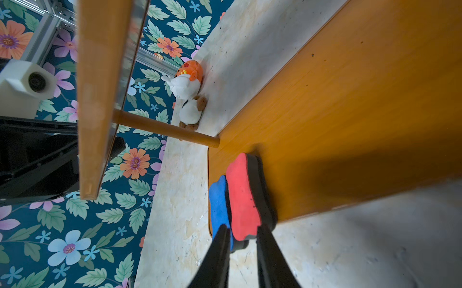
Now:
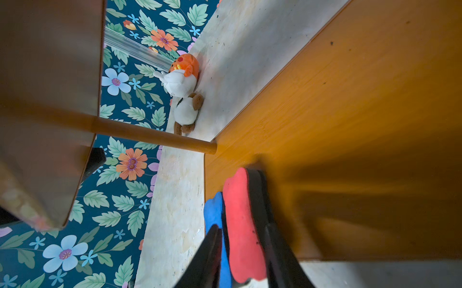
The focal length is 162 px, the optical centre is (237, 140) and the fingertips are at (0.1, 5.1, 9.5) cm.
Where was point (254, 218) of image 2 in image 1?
[252, 189]
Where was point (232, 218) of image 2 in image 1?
[234, 193]
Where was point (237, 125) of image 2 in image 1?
[238, 121]
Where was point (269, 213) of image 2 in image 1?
[263, 188]
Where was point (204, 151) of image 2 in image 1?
[208, 144]
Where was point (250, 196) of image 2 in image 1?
[248, 174]
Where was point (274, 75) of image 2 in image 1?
[270, 79]
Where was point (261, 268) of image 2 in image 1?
[257, 225]
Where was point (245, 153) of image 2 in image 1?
[244, 144]
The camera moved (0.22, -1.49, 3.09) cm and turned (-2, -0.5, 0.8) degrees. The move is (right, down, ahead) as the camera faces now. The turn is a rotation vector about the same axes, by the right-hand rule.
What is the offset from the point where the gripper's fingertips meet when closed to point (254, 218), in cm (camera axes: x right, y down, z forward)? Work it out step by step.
Match in image 1: (252, 189)
Lens distortion: small
Without the rotation = (252, 189) rotated by (2, 0.5, -0.8) degrees = (254, 183)
Shift in y = 183 - 218 = -35 px
Pixels from centre = 183 - 140 = 43 px
Depth = (focal length · move down - pixels from centre · move ahead) / shift = (162 · (-1.49) - 43 · 3.09) / (-35) = (-241.38 - 132.87) / (-35) = -374.25 / (-35) = 10.7 cm
Right of the camera ≈ 1.1 cm
Down from the camera ≈ 4.8 cm
Offset = (right, down, depth) - fingertips = (1.1, 4.8, 10.7) - (0.1, 5.1, 9.5) = (1.0, -0.3, 1.2) cm
Between the fingers? maybe
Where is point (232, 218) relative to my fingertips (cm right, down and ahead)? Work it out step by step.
Match in image 1: (234, 193)
Lens distortion: small
Without the rotation = (234, 193) rotated by (2, 0.5, -0.8) degrees = (236, 187)
Shift in y = 187 - 218 = -31 px
Pixels from centre = 187 - 140 = 47 px
Depth = (focal length · move down - pixels from centre · move ahead) / shift = (162 · (-1.49) - 47 · 3.09) / (-31) = (-241.38 - 145.23) / (-31) = -386.61 / (-31) = 12.5 cm
Right of the camera ≈ -0.4 cm
Down from the camera ≈ 5.7 cm
Offset = (right, down, depth) - fingertips = (-0.4, 5.7, 12.5) - (0.1, 5.1, 9.5) = (-0.5, 0.6, 3.0) cm
Between the fingers? no
